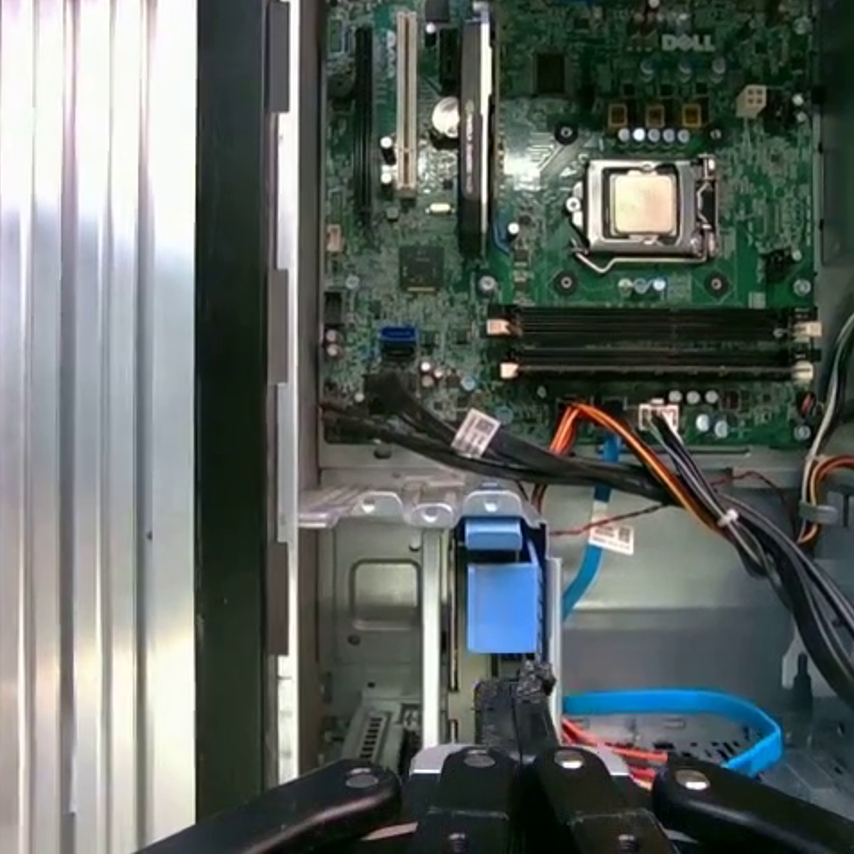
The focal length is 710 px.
### Need the closer of the blue bracket at [506, 575] and the white sticker at [478, 431] to the camera.
[A] the white sticker
[B] the blue bracket
B

### Teleop here, how wide is the blue bracket at [506, 575] so I can set the jaws?
0.023 m

### Judging from the image, how far is the green motherboard at [569, 176] from the blue bracket at [506, 575]?
[A] 0.771 m
[B] 0.221 m
[C] 0.413 m
[D] 1.440 m
B

### Along its longest axis, how long is the blue bracket at [506, 575]?
[A] 0.040 m
[B] 0.013 m
[C] 0.022 m
[D] 0.007 m
A

### How far away from the viewer does the green motherboard at [569, 176] sit?
[A] 0.349 m
[B] 0.238 m
A

### What is the depth value of the white logo at [673, 42]?
[A] 0.047 m
[B] 0.350 m
[C] 0.179 m
[D] 0.092 m
B

